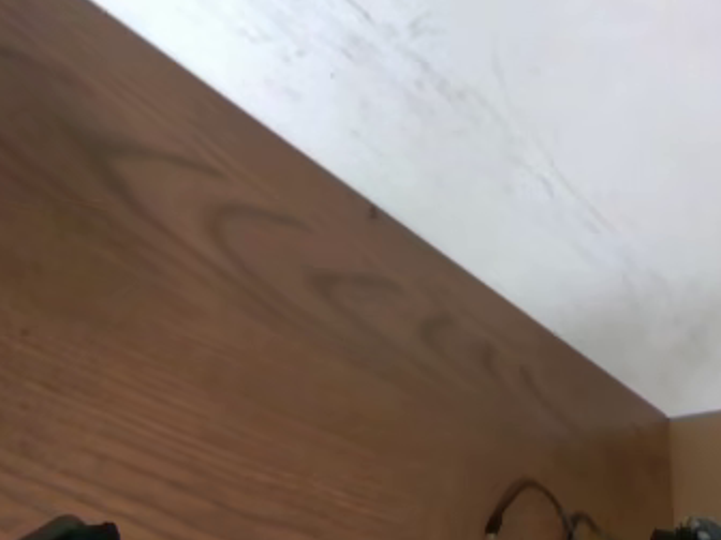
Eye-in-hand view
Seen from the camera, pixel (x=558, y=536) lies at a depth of 0.719 meters.
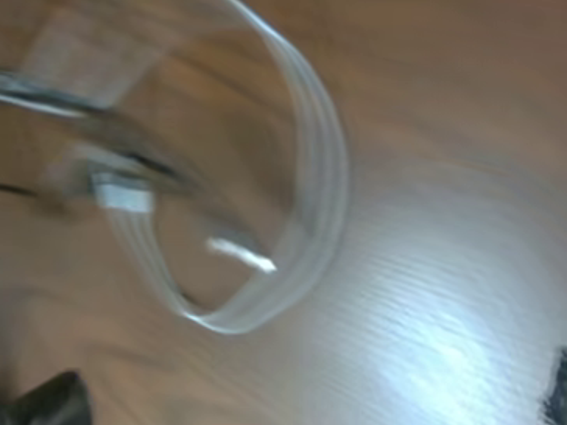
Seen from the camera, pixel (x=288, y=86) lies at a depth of 0.240 meters.
